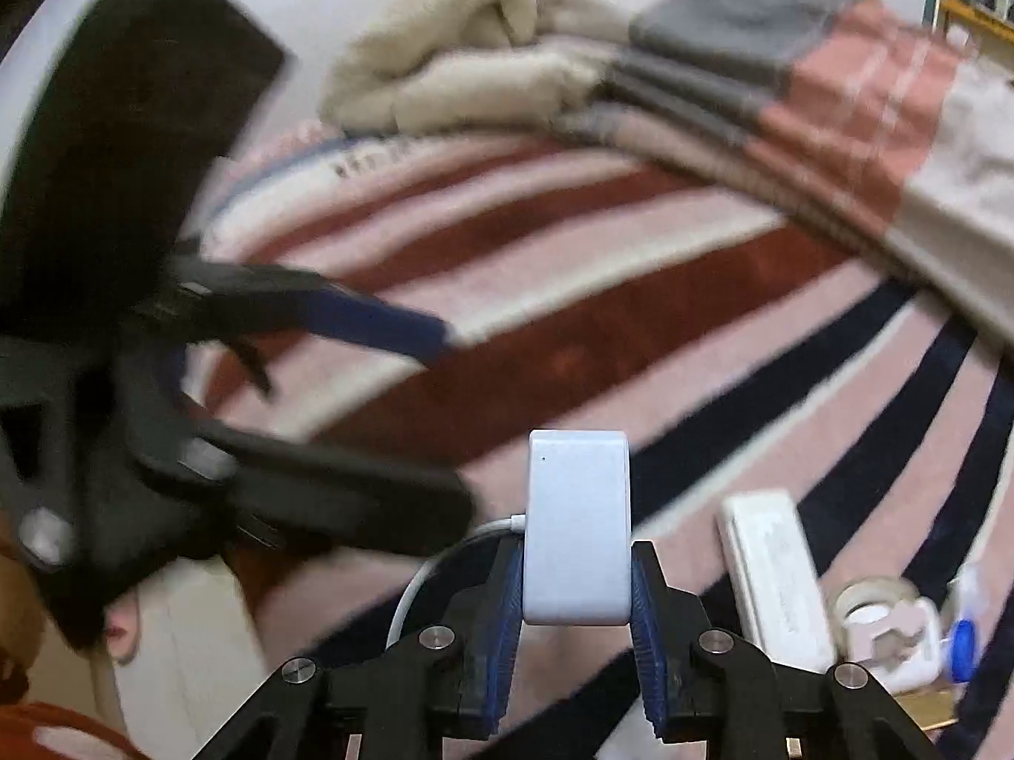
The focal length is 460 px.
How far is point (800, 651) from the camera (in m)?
0.141
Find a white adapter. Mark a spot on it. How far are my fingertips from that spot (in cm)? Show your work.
Where the fingertips would meet: at (570, 564), depth ≈ 12.9 cm
White adapter: at (579, 476), depth ≈ 11.4 cm
Forward = object depth - fingertip depth = 11.4 - 12.9 = -1.5 cm
Right of the fingertips ≈ 0.2 cm
Down from the fingertips ≈ -2.7 cm
Distance = √(forward² + right² + down²) = √((-1.5)² + 0.2² + (-2.7)²) = 3.1 cm
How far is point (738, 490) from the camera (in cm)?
19.7
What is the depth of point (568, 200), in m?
0.355
